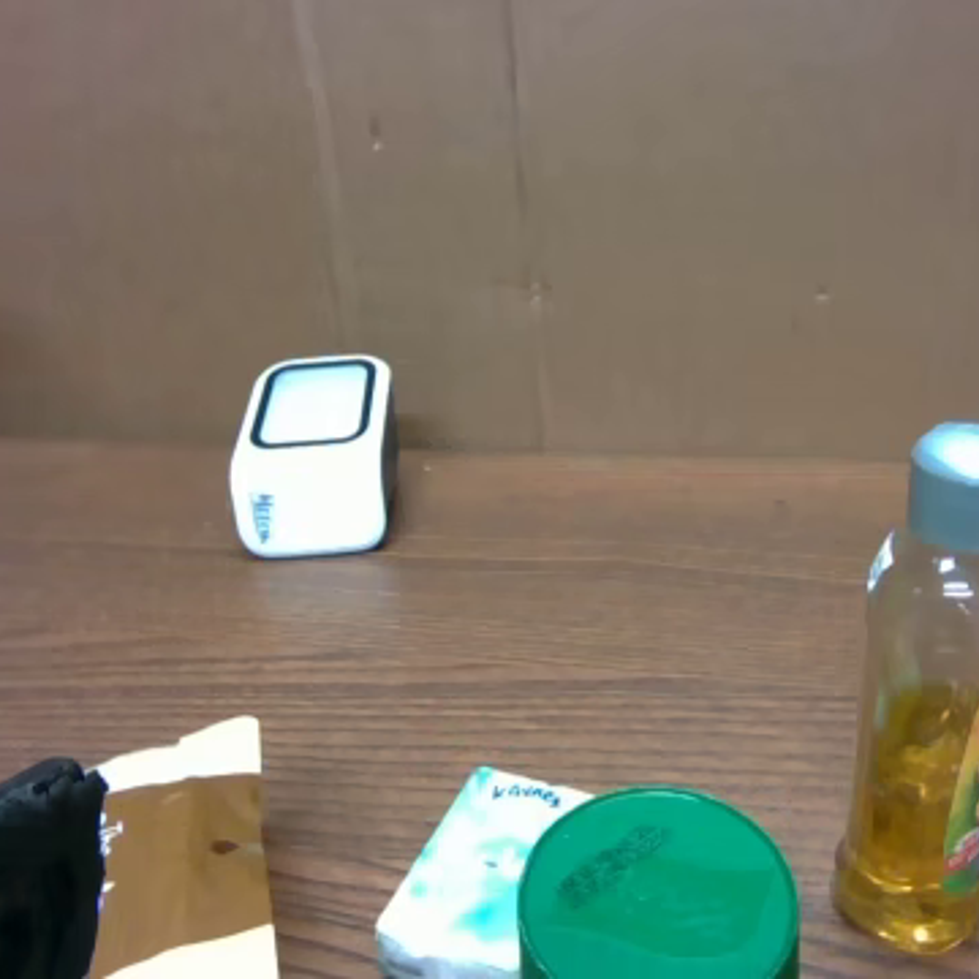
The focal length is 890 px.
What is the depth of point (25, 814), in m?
0.082
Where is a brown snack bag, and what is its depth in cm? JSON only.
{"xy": [183, 925], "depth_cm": 22.5}
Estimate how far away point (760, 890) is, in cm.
20.5
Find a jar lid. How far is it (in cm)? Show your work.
Pixel: (656, 885)
Endpoints: (523, 883), (792, 883)
Span in pixels = 792 - 523 = 269 px
Actual span ≈ 6.4 cm
Depth = focal length · actual span / span in pixels = 890 · 6.4 / 269 = 21.2 cm
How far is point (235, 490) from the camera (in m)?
0.518
